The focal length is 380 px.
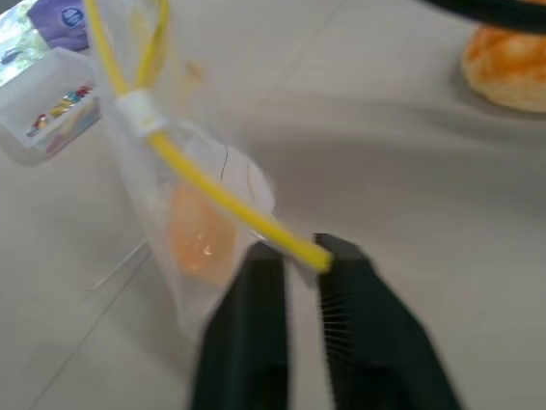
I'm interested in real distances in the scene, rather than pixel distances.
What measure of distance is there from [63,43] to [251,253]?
20.62 inches

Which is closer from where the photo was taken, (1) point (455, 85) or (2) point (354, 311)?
(2) point (354, 311)

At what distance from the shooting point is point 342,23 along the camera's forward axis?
1.130 ft

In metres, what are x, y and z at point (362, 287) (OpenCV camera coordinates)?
(0.017, 0.016, 0.073)

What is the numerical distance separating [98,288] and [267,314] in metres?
0.210

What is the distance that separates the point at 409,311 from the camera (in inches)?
2.77

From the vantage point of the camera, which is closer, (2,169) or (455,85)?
(455,85)

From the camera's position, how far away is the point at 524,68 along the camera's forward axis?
0.625 ft

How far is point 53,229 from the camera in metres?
0.289

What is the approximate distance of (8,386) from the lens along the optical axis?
0.215m

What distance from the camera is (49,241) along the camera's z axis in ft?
0.924

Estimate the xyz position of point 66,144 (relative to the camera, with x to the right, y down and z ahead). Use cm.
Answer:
(-19.9, -5.8, 36.1)

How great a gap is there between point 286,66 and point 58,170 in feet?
0.735

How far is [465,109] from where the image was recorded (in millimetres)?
234

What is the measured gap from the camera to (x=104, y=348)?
0.213 meters

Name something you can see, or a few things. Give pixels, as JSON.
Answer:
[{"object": "small plain bun", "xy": [200, 237]}]

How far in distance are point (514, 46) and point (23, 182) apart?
1.266 feet

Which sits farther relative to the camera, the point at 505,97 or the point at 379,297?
the point at 505,97
